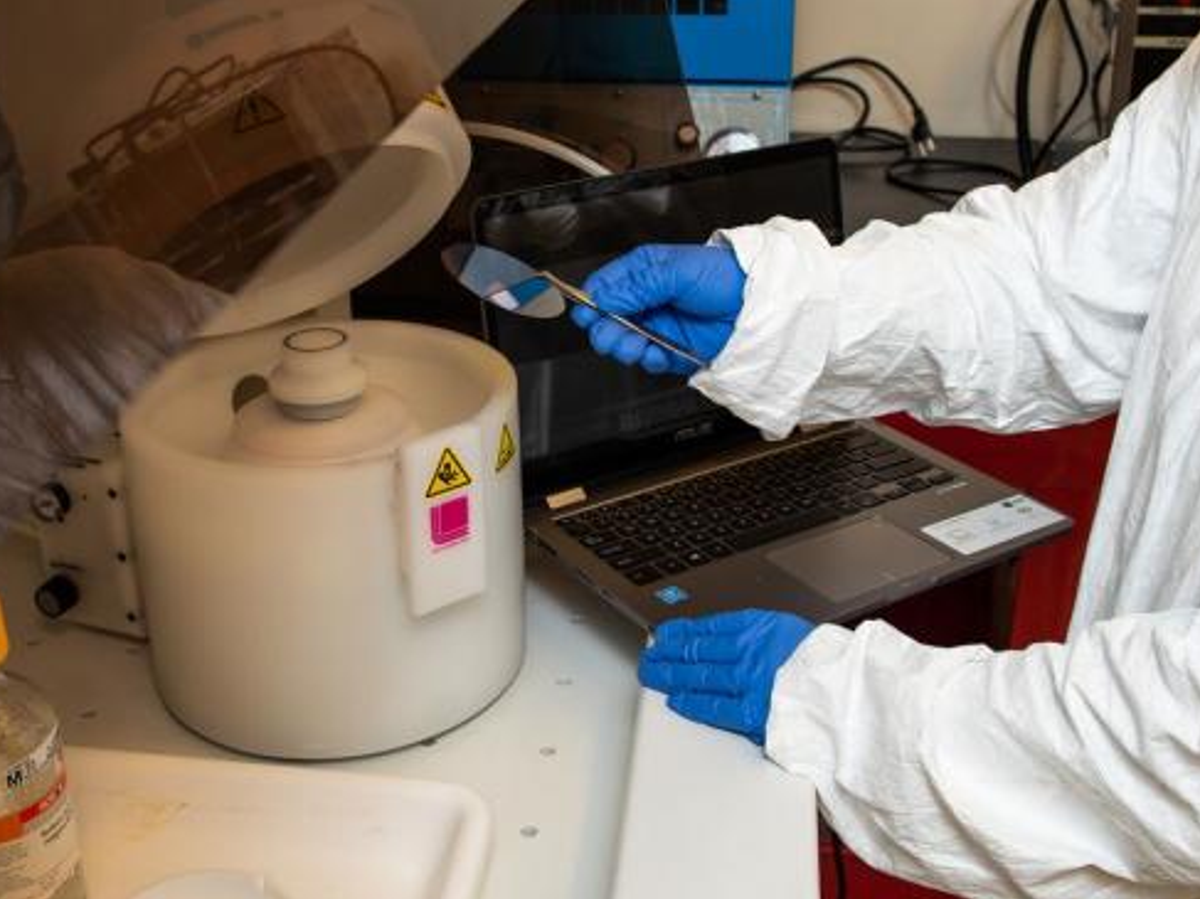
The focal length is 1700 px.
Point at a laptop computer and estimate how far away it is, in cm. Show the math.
Location: (696, 456)
Edges: (484, 200), (898, 599)
Apparent size = sqrt((898 - 484)^2 + (599 - 200)^2) = 575 px
Actual size: about 43.0 cm
Distance from the camera = focal length * actual size / apparent size = 1700 * 43.0 / 575 = 127.1 cm
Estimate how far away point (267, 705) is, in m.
0.989
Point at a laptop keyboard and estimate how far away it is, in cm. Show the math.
Location: (747, 506)
Edges: (585, 545), (930, 461)
Apparent size = sqrt((930 - 585)^2 + (545 - 461)^2) = 355 px
Actual size: about 26.7 cm
Distance from the camera = focal length * actual size / apparent size = 1700 * 26.7 / 355 = 127.9 cm
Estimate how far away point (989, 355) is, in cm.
120.3
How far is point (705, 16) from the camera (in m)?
1.812
